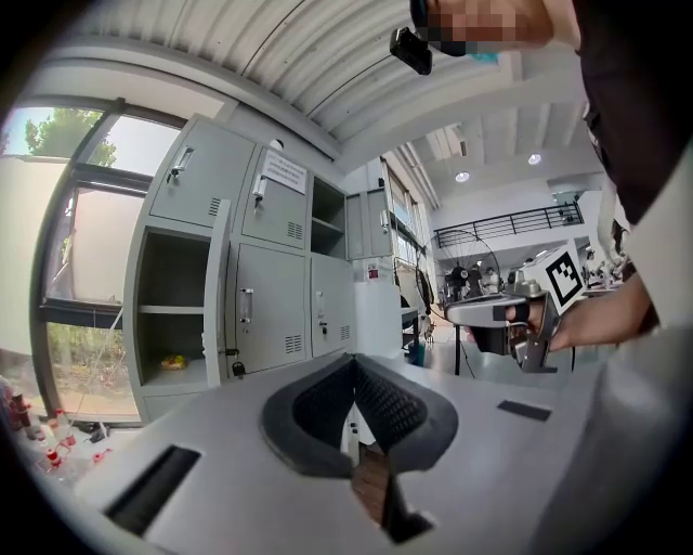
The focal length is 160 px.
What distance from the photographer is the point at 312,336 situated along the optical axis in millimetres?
661

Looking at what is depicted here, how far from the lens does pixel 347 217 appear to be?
94.5cm

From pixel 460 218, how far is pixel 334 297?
5.158m

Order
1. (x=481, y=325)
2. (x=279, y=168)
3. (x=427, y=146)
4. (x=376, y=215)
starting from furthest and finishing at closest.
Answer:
(x=427, y=146)
(x=376, y=215)
(x=279, y=168)
(x=481, y=325)

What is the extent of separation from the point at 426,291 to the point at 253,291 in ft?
8.212

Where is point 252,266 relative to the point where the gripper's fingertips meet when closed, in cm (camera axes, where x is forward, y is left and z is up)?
(39.9, 33.6, 9.2)

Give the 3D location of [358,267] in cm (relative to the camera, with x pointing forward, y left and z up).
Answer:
(111.6, -6.7, 7.1)

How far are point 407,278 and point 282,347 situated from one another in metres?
2.205

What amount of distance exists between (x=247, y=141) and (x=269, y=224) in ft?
1.264

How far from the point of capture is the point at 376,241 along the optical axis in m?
0.864

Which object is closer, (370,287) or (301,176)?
(301,176)

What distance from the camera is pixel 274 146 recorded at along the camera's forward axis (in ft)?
2.027

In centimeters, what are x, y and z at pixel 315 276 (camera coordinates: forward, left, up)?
(71.6, 14.9, 0.2)

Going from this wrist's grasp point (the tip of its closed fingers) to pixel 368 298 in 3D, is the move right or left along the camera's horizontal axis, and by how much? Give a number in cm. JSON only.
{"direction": "right", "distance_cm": 10.3}

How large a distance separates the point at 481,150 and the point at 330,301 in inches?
200.88

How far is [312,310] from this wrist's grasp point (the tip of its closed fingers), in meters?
0.599

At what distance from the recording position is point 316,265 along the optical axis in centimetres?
72.7

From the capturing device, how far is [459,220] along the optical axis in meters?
4.232

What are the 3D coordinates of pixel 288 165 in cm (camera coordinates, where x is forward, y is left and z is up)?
(64.4, 28.0, 51.9)

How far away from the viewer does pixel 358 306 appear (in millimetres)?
909

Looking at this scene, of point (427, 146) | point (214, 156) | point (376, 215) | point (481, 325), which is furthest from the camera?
point (427, 146)

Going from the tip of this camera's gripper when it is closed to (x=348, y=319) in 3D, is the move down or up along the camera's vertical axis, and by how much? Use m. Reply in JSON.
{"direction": "down", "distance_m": 0.167}

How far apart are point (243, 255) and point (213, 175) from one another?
305 mm

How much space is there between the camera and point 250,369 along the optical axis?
1.471 feet

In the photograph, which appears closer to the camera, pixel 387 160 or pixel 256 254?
pixel 256 254

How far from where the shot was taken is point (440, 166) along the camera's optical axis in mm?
3682
